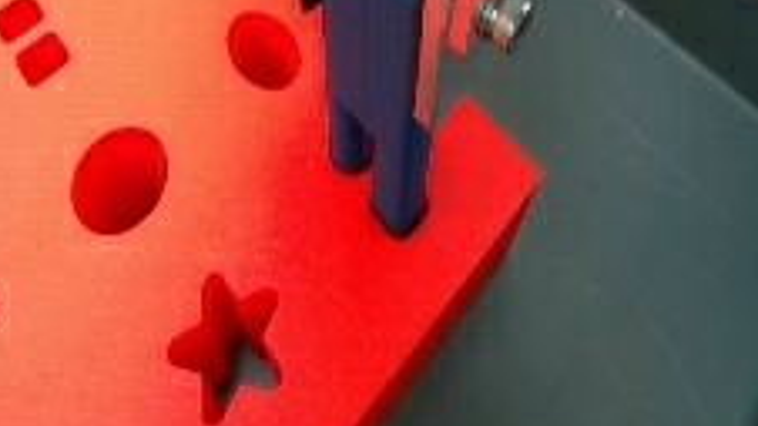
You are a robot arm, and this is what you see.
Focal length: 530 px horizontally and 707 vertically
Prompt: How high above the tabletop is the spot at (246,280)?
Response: about 2.0 inches

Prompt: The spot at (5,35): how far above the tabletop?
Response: about 1.7 inches

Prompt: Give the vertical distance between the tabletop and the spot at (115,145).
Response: about 1.7 inches

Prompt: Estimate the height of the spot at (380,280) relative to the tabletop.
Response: about 2.0 inches

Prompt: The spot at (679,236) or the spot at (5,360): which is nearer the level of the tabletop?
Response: the spot at (679,236)

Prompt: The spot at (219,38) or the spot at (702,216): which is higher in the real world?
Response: the spot at (219,38)

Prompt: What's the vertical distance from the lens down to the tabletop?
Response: about 8.8 inches

